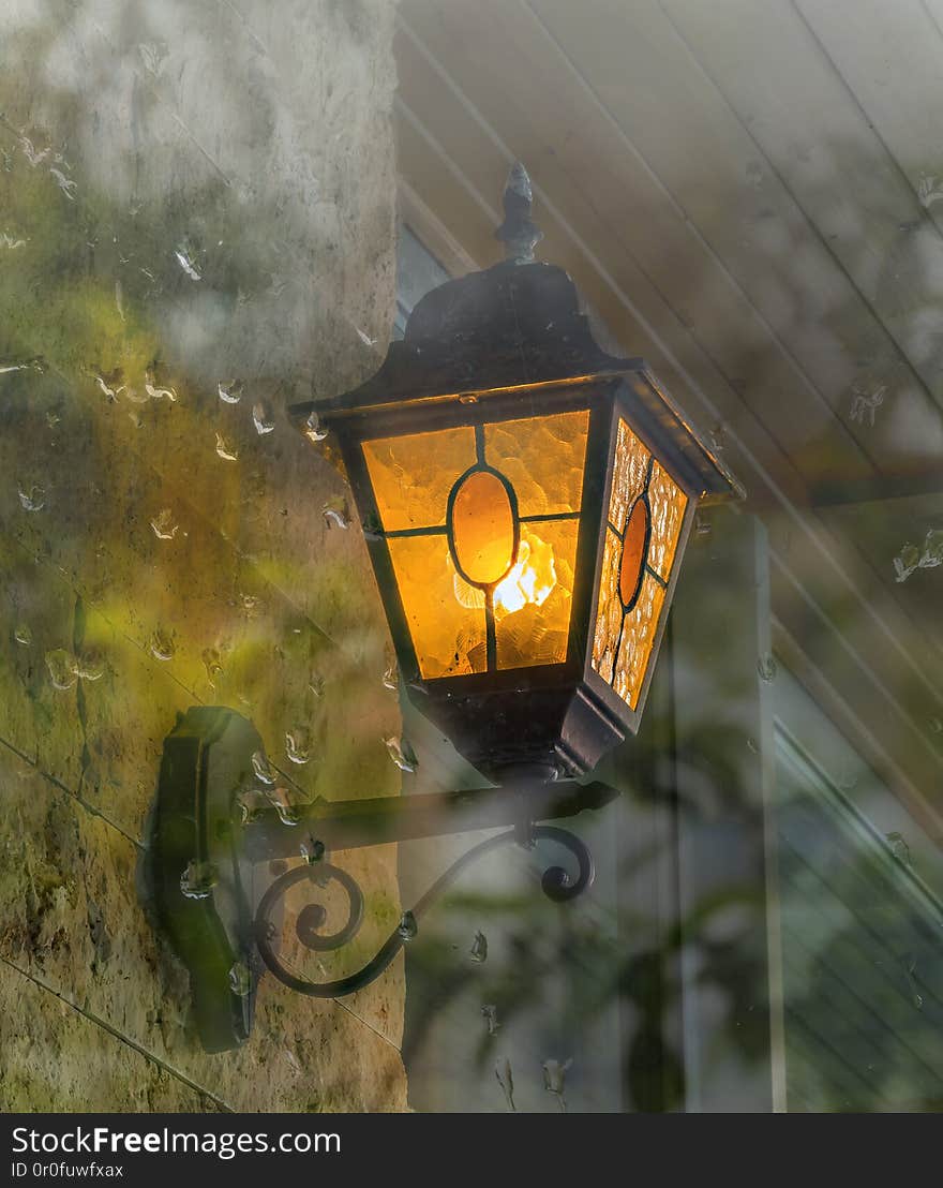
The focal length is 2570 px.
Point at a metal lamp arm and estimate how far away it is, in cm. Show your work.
Location: (409, 919)
Edges: (260, 952), (588, 849)
Apparent size = √((588 − 260)² + (952 − 849)²) = 344 px
Actual size ≈ 16.0 cm
Distance = focal length × actual size ÷ apparent size = 2570 × 16.0 ÷ 344 = 119.5 cm
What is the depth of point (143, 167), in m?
1.204
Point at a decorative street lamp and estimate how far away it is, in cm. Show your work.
Location: (473, 598)
Edges: (229, 1044), (598, 350)
Apparent size = √((598 − 229)² + (1044 − 350)²) = 786 px
Actual size ≈ 35.8 cm
Distance = focal length × actual size ÷ apparent size = 2570 × 35.8 ÷ 786 = 117.1 cm
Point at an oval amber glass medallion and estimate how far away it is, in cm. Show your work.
Location: (482, 528)
Edges: (480, 471), (484, 585)
Apparent size = √((484 − 480)² + (585 − 471)²) = 114 px
Actual size ≈ 5.2 cm
Distance = focal length × actual size ÷ apparent size = 2570 × 5.2 ÷ 114 = 117.2 cm
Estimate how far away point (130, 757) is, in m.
1.136
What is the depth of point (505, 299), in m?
1.195
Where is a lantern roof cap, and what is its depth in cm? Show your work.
Location: (513, 355)
Edges: (296, 405), (742, 487)
Apparent size = √((742 − 296)² + (487 − 405)²) = 453 px
Actual size ≈ 20.8 cm
Distance = focal length × actual size ÷ apparent size = 2570 × 20.8 ÷ 453 = 118.0 cm
